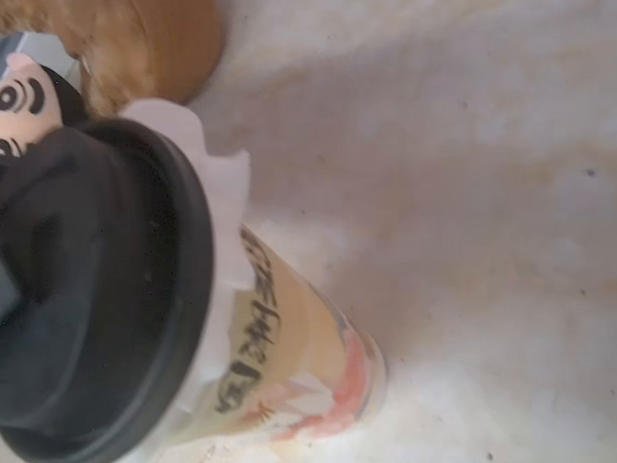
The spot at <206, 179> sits 11.5 cm from the camera.
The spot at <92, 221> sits 9.4 cm from the camera.
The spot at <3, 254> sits 9.8 cm from the camera.
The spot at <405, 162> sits 29.2 cm from the camera.
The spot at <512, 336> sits 23.7 cm from the camera.
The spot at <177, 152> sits 11.2 cm from the camera.
